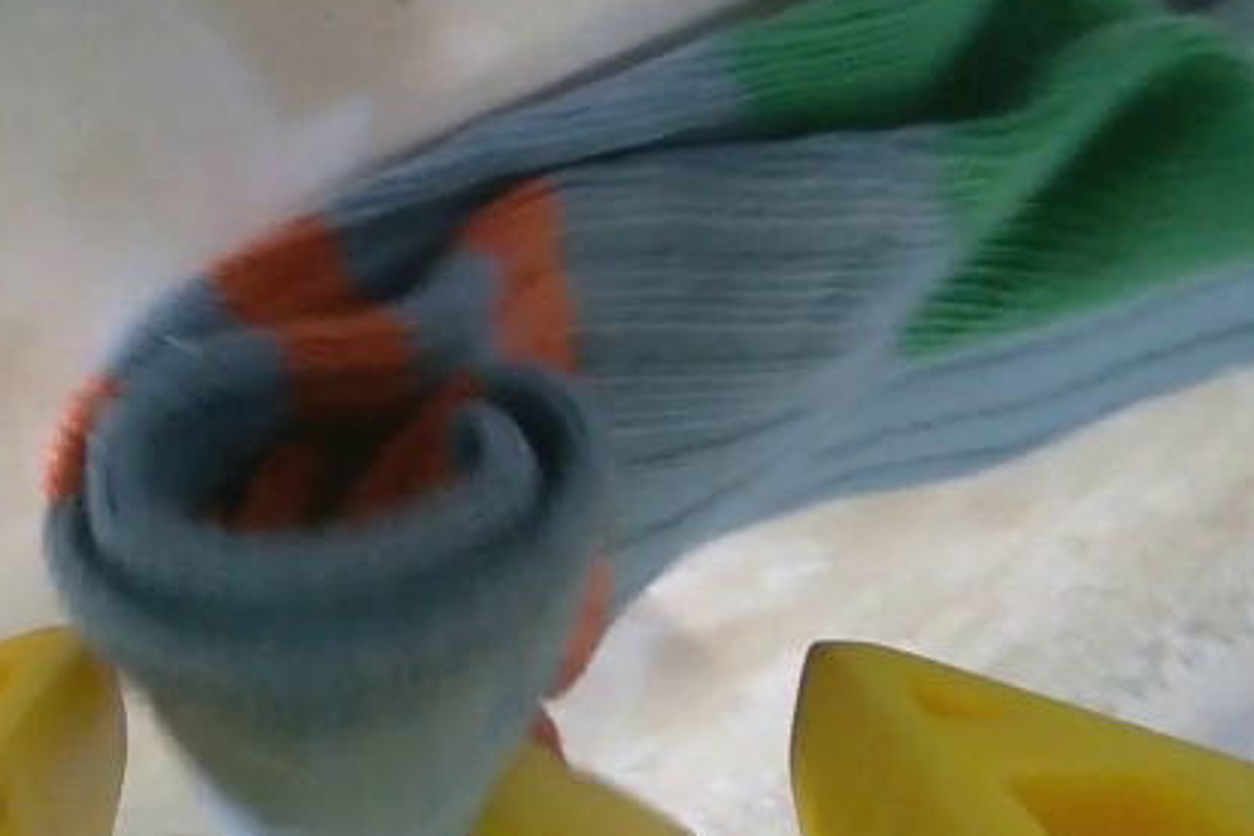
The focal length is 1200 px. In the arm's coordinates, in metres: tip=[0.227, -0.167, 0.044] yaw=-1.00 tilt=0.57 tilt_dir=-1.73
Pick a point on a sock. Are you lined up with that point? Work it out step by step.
Sock: at (904, 222)
Spot straight below the gripper: (312, 391)
Error right in the image ≈ 0.053 m
Error up in the image ≈ 0.014 m
Image right, in the arm's axes = (cos(yaw), sin(yaw)) = (cos(-1.00), sin(-1.00)) = (0.540, -0.841)
Image up, in the arm's axes = (-sin(yaw), cos(yaw)) = (0.841, 0.540)
Move = error right × image right + error up × image up = 0.053 × (0.540, -0.841) + 0.014 × (0.841, 0.540) = (0.040, -0.037) m
Goal = tip + move = (0.227, -0.167) + (0.040, -0.037) = (0.267, -0.204) m
Distance to move = √(0.040² + (-0.037)²) = 0.054 m
Lined up (within 0.02 m)? 0.054 ≥ 0.02, so no
